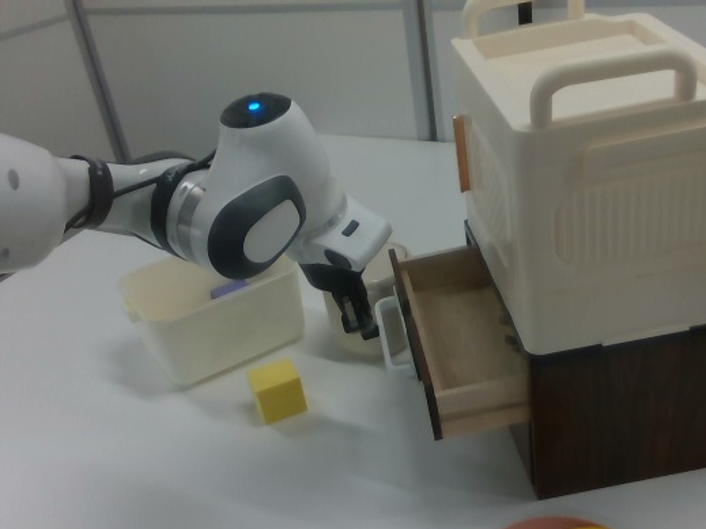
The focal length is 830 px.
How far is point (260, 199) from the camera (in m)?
0.766
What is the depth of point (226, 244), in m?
0.759
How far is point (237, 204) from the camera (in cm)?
75.9
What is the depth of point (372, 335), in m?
1.032
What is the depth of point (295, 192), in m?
0.797
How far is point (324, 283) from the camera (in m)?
0.923
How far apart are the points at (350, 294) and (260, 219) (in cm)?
20.0
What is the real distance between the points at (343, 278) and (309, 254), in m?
0.061
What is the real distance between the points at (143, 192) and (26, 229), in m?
0.223
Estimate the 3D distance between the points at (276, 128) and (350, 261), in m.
0.158
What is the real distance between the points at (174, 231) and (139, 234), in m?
0.061
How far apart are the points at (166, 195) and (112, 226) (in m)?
0.062
